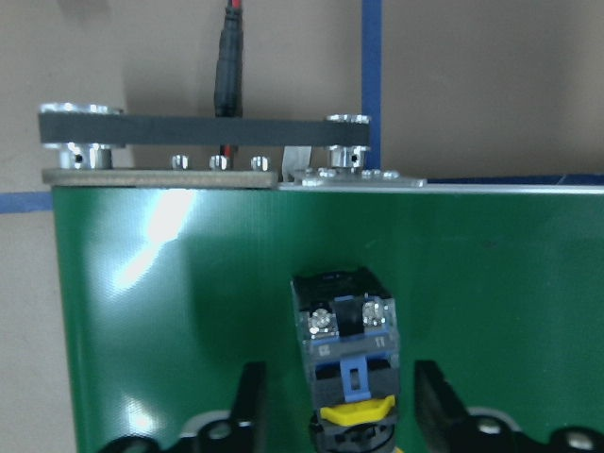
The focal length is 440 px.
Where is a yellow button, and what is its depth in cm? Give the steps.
Position in the image: (370, 411)
Edges: (325, 419), (392, 407)
Size in pixels = √((392 − 325)² + (419 − 407)²) = 68 px
Real size ≈ 2.2 cm
Distance = focal length × real size / size in pixels = 440 × 2.2 / 68 = 14.2 cm
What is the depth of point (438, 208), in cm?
16.6
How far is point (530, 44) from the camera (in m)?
0.227
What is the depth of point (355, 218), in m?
0.163
